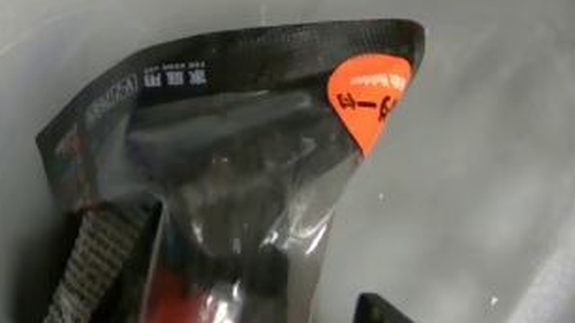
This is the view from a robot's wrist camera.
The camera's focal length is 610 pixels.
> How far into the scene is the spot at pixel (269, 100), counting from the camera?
8.4 centimeters.
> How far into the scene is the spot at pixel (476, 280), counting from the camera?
15.4 centimeters.
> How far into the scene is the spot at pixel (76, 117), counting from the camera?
10.2 centimeters.
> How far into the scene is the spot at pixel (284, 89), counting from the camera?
8.4 centimeters.
